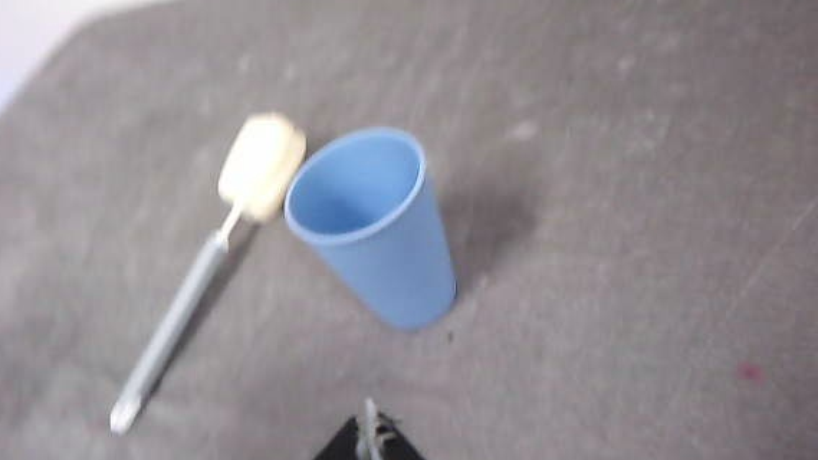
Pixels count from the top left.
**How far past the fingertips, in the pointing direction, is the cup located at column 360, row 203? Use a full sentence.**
Along the gripper's pointing direction, the cup located at column 360, row 203 lies ahead of the fingertips by 27.8cm.

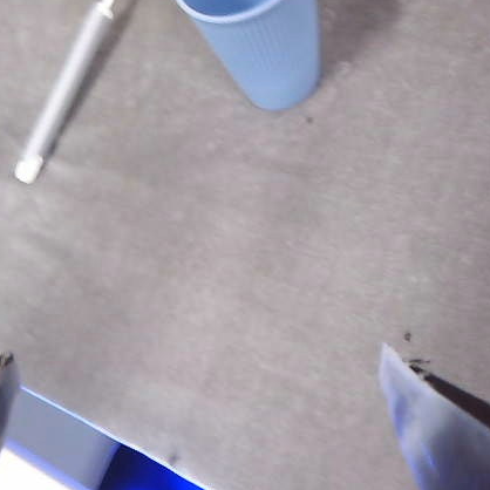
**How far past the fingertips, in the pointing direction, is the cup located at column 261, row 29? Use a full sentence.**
Along the gripper's pointing direction, the cup located at column 261, row 29 lies ahead of the fingertips by 20.9cm.

